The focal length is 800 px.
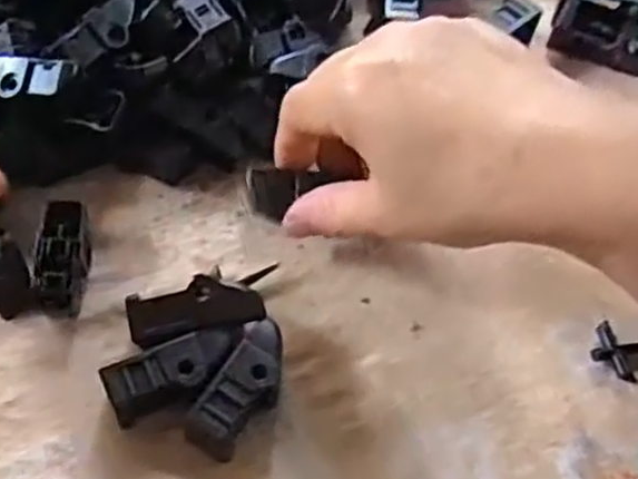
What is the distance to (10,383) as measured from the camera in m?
0.287

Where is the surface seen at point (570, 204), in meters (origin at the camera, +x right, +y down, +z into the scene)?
(0.067, -0.010, 0.231)

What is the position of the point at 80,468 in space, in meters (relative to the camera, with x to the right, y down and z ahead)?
(-0.083, 0.080, 0.272)

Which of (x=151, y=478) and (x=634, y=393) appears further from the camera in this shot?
(x=634, y=393)

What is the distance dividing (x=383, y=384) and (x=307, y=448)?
0.120ft

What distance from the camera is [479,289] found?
1.041 feet

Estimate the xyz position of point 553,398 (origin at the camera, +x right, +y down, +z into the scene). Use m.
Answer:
(0.081, 0.055, 0.298)

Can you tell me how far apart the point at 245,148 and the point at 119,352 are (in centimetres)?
10.0

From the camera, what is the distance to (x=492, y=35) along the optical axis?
0.272 m

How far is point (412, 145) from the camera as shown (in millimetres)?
249

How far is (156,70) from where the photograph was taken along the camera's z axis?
316 millimetres

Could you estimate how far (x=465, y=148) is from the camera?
0.787 ft

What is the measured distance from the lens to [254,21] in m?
0.355

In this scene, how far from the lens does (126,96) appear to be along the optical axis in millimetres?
311

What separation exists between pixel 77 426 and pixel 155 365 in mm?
40

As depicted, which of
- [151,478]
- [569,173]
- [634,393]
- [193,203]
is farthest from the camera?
[193,203]

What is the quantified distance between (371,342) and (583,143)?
0.356 feet

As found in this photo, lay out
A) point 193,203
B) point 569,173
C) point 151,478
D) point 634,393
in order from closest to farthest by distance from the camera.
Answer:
point 569,173 → point 151,478 → point 634,393 → point 193,203

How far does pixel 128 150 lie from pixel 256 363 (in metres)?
0.110

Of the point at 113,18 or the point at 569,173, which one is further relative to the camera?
the point at 113,18

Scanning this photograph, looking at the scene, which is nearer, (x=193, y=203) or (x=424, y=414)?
(x=424, y=414)

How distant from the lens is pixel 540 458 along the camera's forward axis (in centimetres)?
28.8

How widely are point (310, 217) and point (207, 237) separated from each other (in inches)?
1.91
